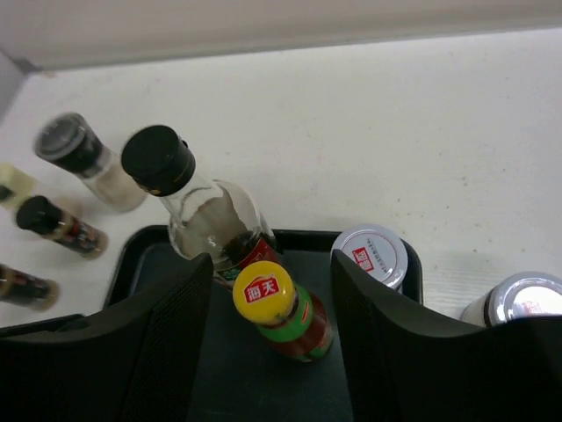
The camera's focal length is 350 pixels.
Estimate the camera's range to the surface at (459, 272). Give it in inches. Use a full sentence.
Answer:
From where the picture was taken, the surface at (459, 272) is about 13.8 inches away.
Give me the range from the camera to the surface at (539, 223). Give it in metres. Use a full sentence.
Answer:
The depth of the surface at (539, 223) is 0.357 metres.
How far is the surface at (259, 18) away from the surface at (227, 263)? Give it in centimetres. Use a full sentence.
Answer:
Measured point to point, the surface at (259, 18) and the surface at (227, 263) are 46.8 centimetres apart.
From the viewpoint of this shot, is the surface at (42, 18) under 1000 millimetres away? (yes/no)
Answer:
Yes.
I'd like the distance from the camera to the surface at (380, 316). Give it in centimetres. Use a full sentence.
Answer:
The surface at (380, 316) has a depth from the camera of 7.8 centimetres.
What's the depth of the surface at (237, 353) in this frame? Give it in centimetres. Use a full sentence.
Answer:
From where the picture was taken, the surface at (237, 353) is about 35.9 centimetres away.
